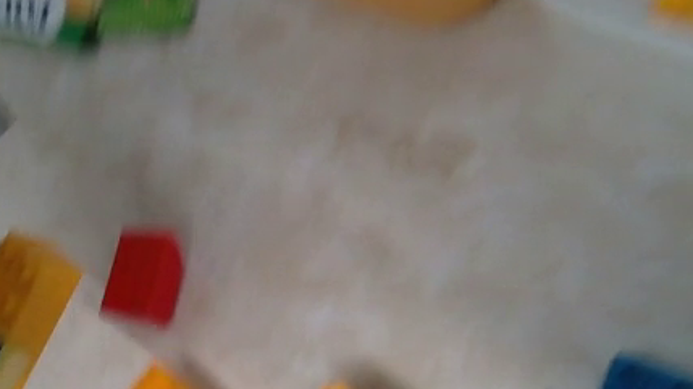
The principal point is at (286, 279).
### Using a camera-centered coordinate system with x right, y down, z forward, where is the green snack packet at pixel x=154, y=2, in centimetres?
(-8.5, -18.0, 40.9)

